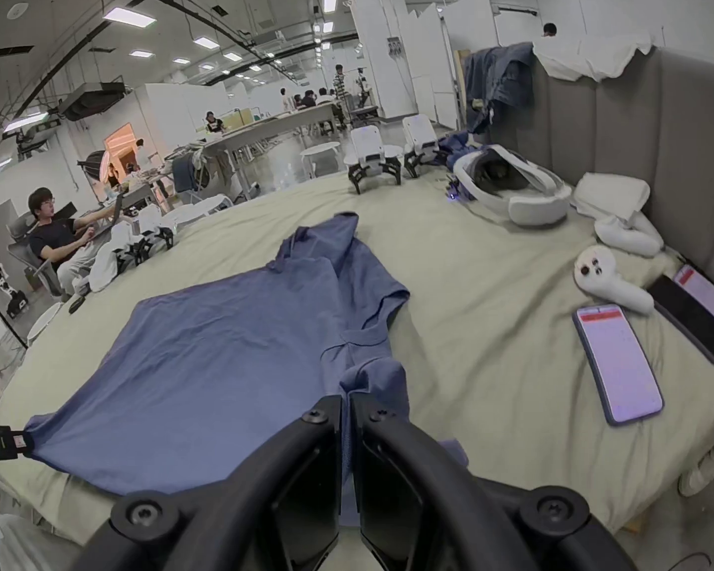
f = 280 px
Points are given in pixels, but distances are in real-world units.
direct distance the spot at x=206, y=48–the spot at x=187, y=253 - 7833 millimetres
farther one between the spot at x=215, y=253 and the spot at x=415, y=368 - the spot at x=215, y=253
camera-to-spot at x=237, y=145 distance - 2065 millimetres
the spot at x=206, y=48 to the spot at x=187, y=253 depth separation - 3993 millimetres
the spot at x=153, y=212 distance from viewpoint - 896 millimetres
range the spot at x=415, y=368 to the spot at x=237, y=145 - 2421 millimetres
